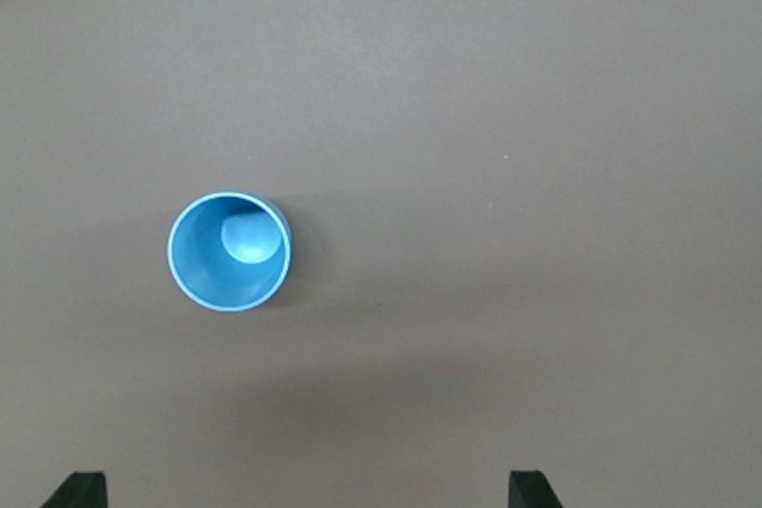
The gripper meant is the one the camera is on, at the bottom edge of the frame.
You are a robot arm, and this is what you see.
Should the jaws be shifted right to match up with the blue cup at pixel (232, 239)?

No

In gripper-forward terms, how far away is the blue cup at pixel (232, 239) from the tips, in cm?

38.7

